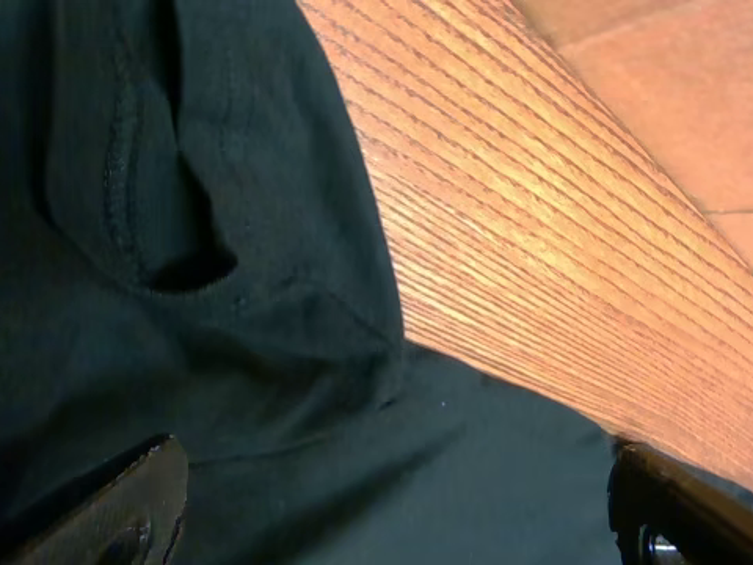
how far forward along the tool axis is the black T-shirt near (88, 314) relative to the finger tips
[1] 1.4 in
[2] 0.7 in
[1] 1.4 in

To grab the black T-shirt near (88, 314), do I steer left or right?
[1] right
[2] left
[2] left

